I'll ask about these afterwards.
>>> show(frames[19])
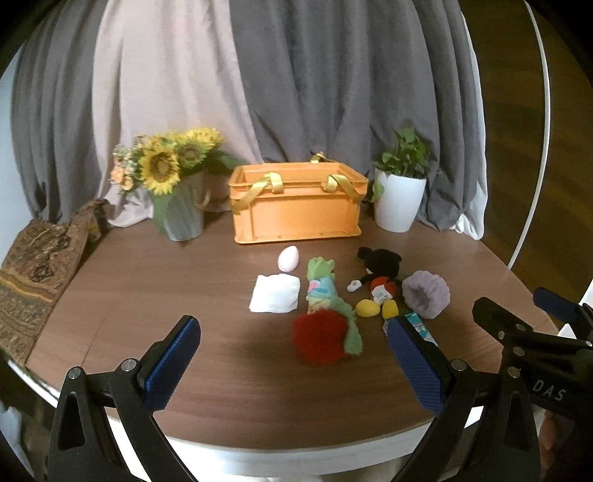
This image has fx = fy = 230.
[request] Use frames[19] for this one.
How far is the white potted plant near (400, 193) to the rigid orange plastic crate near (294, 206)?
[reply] 256 mm
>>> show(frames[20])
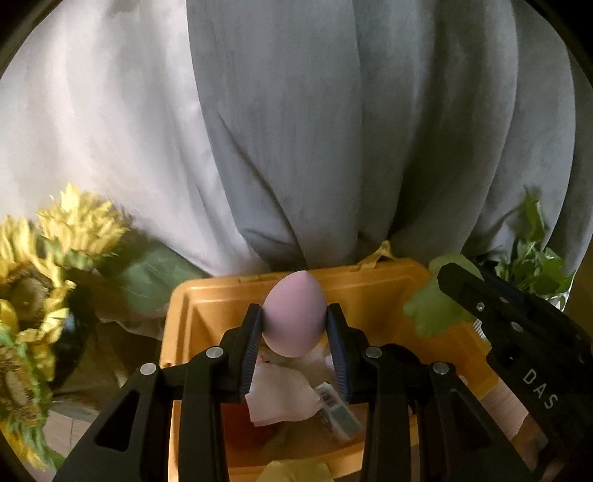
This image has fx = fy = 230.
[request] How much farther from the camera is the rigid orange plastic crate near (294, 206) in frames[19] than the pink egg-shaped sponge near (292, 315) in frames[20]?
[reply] 363 mm
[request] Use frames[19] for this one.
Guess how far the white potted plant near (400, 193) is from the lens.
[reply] 486 mm
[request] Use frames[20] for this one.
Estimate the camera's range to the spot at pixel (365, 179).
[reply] 206 mm
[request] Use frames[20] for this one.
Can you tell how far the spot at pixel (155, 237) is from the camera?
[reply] 199 mm
